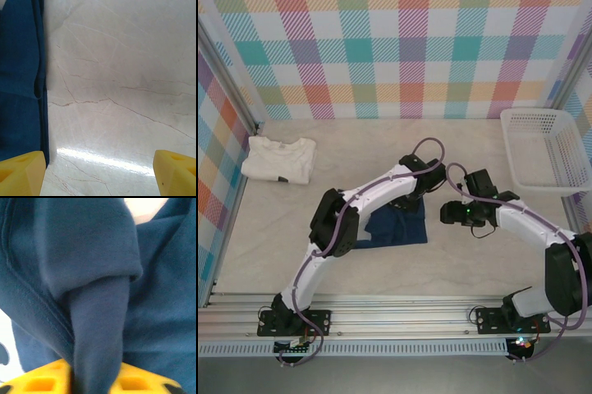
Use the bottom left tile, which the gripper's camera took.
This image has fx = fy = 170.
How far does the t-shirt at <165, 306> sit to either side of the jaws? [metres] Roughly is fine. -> Right: 0.05 metres.
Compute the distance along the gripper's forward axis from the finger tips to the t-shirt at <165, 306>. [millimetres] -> About 18 millimetres.
